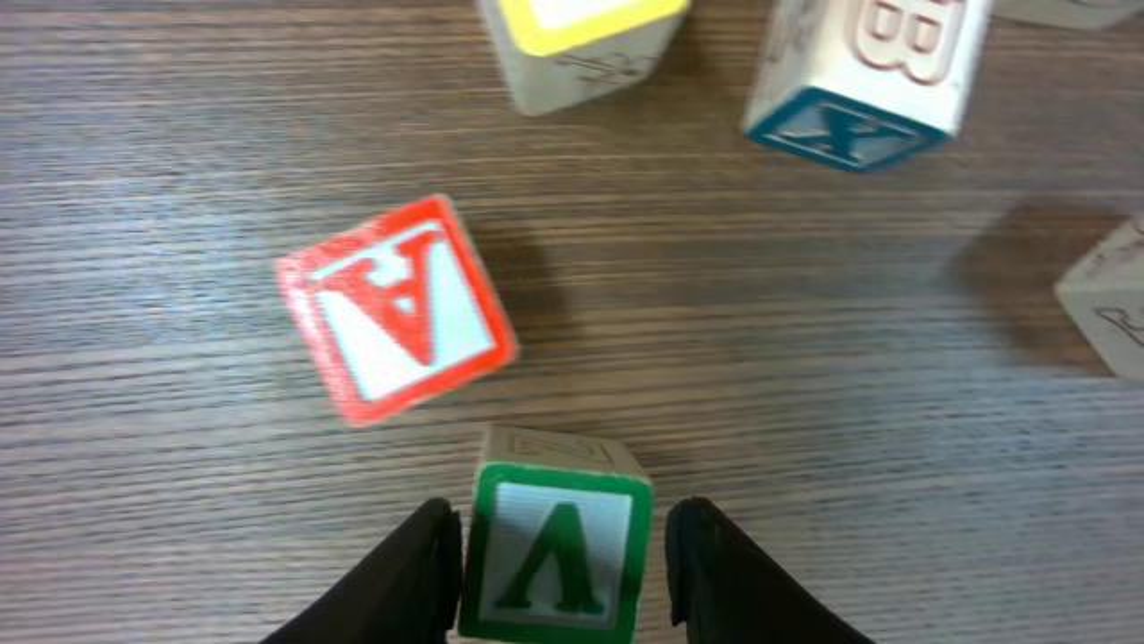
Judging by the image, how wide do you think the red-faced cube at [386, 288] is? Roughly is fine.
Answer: To grasp the red-faced cube at [386, 288], the gripper must open about 3 centimetres.
